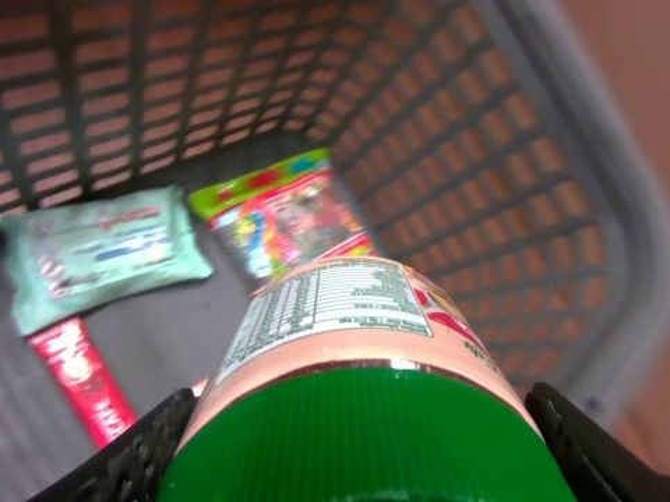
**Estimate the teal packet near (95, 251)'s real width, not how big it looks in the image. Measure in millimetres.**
71 mm

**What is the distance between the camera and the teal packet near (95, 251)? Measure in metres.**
0.316 m

